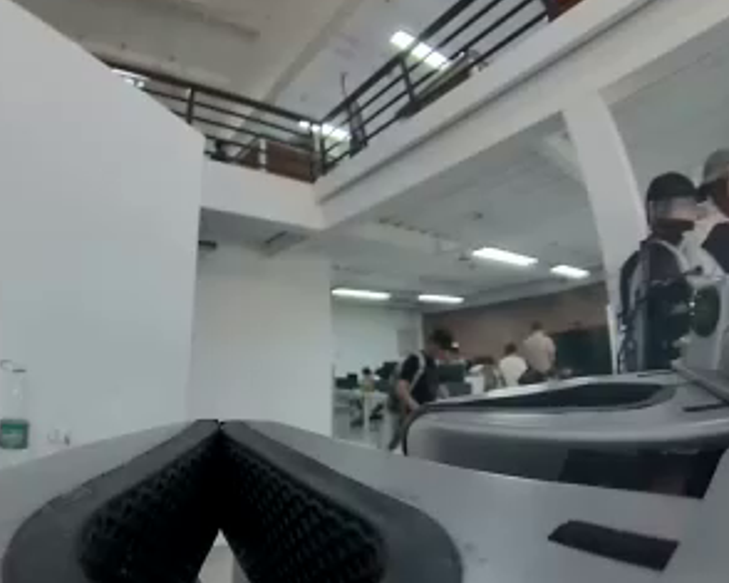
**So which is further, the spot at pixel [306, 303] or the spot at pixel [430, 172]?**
spot at pixel [306, 303]

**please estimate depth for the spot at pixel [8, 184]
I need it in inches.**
31

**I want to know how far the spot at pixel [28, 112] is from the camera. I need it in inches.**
33

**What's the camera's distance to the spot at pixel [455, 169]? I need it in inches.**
117

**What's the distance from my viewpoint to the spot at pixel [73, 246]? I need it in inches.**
37

